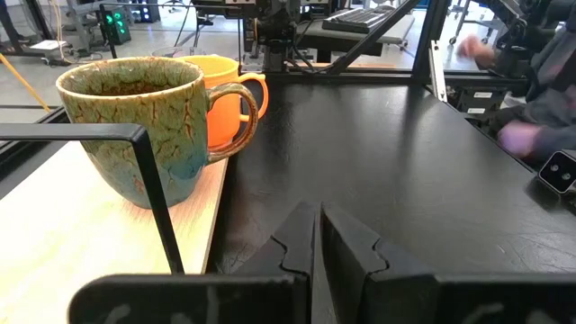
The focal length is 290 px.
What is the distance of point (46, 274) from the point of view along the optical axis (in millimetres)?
202

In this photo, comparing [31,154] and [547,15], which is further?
[547,15]

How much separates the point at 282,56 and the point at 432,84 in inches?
13.84

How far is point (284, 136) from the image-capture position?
1.515 feet

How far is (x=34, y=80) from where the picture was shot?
2.871 m

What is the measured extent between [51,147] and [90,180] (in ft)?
0.620

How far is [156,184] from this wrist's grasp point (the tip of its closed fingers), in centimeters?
6.5

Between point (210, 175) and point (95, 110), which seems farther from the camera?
point (210, 175)

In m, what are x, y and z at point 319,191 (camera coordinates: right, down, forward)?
(0.036, 0.032, 0.354)

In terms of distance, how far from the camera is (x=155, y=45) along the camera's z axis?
3.825 m

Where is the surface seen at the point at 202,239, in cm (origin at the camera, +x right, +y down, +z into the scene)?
(-7.0, 6.0, 23.3)

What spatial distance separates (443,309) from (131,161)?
21.5 centimetres

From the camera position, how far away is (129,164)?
8.14 inches

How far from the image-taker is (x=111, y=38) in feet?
11.890

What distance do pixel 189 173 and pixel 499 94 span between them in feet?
2.617

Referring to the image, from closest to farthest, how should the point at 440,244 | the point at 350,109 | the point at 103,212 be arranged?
the point at 103,212, the point at 440,244, the point at 350,109

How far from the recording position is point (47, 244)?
8.80 inches

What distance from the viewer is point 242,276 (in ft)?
0.115

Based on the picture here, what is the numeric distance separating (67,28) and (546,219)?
4.675 m

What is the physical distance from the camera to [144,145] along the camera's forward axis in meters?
0.106

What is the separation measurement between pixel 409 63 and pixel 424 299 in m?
0.904

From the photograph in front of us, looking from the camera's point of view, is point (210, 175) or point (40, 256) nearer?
point (40, 256)

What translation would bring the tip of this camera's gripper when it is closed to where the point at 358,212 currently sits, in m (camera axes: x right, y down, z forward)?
(0.066, 0.035, 0.217)

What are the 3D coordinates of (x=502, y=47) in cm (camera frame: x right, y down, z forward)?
(51.7, -28.6, 70.1)

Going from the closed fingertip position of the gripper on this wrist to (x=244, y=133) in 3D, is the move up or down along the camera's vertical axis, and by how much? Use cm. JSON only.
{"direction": "up", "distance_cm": 4.8}

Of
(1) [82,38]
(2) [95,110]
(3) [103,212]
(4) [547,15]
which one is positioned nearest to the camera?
(2) [95,110]

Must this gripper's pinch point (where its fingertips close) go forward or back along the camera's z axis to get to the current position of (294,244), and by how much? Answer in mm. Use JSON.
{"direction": "back", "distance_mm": 40}
